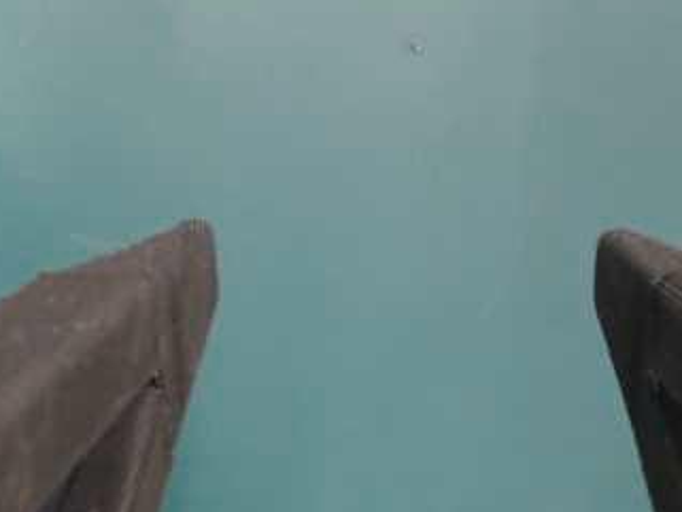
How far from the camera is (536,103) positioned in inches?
10.96

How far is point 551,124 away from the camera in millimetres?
277

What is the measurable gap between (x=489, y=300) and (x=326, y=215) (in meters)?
0.037

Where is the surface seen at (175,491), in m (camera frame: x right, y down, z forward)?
(-0.031, 0.044, 0.253)

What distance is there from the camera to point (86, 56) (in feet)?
0.937

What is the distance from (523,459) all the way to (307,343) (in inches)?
1.84

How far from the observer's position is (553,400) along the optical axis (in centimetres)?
25.6

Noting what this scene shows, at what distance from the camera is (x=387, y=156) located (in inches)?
10.84

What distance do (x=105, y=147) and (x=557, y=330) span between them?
99 mm

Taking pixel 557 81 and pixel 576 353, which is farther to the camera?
pixel 557 81

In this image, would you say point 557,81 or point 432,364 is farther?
point 557,81

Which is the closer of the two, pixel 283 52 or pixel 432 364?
pixel 432 364

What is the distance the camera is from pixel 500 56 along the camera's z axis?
0.282 metres

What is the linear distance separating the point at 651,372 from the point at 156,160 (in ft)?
0.514

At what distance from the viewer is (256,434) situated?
25.6 cm

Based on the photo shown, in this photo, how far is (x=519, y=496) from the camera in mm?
250

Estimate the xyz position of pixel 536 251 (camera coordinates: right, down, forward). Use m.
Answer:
(0.039, -0.001, 0.267)

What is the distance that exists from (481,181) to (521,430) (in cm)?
5.1

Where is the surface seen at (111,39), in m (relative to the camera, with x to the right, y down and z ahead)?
(-0.049, -0.046, 0.287)

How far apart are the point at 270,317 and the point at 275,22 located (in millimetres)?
66

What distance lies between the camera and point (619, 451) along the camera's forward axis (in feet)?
0.828
